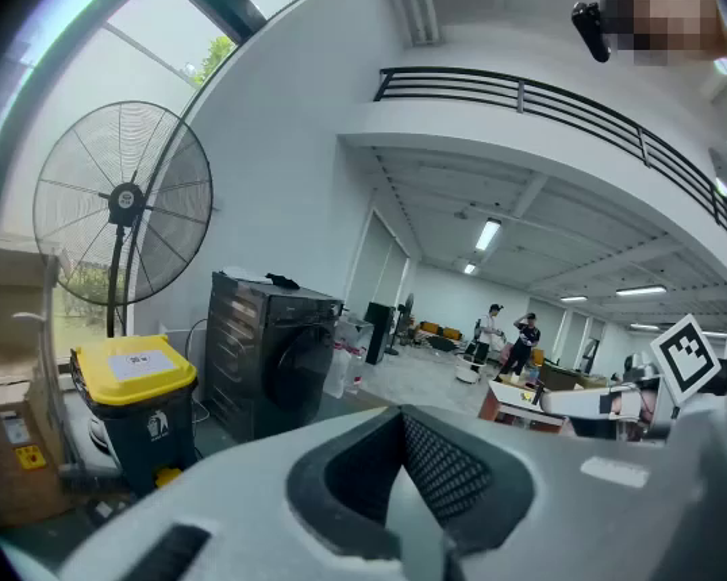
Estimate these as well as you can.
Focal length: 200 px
What is the distance between the camera and point [430, 324]?
Answer: about 5.62 meters
Please report the distance between the lens and point [314, 152].
Answer: about 1.71 meters
what is distance of point [438, 323] to the camera
Answer: about 5.58 meters
How far does the camera sit from point [327, 397]?
Answer: about 1.58 meters
Using depth, how far is point [369, 349] from point [443, 392]?
Answer: about 1.45 meters
Which of point [443, 392] and point [369, 349] is at the front, depth-wise?
Answer: point [443, 392]
Estimate depth: point [253, 415].
Answer: about 0.82 meters
